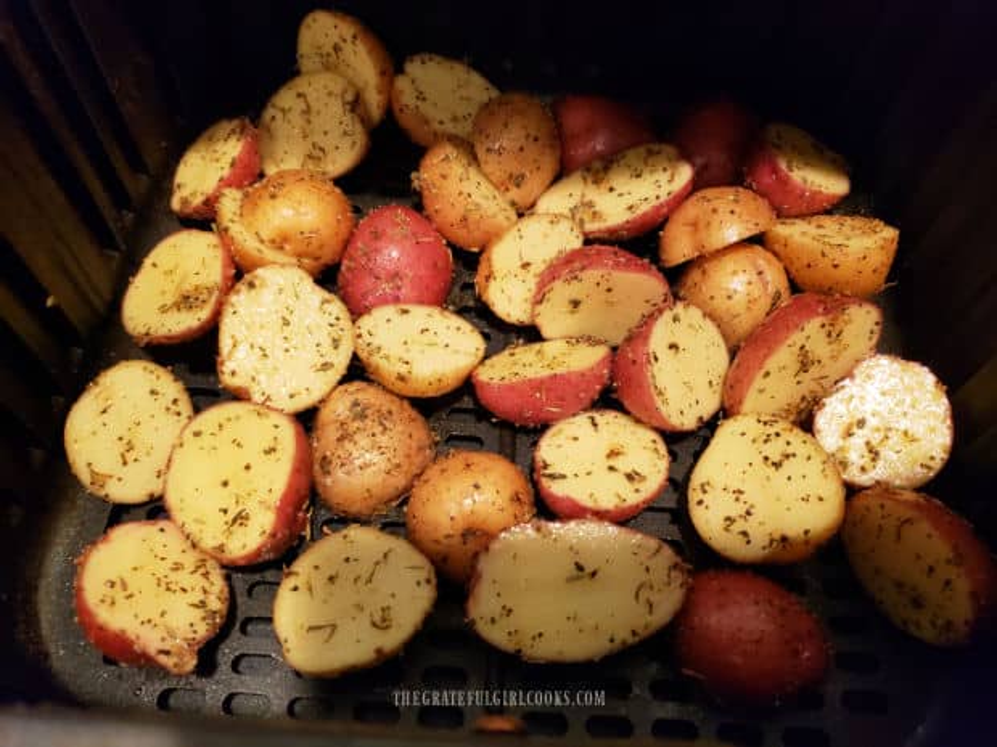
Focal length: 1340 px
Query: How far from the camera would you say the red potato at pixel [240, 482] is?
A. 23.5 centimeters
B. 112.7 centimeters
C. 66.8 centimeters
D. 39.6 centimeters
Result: D
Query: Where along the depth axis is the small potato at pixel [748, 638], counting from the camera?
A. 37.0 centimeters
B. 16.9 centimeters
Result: A
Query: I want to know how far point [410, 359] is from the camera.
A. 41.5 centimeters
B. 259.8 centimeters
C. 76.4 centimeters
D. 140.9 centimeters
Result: A
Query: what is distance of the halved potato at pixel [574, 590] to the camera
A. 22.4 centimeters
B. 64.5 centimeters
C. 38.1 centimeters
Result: C
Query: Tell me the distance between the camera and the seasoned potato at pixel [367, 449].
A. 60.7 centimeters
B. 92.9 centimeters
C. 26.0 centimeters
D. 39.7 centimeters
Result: D
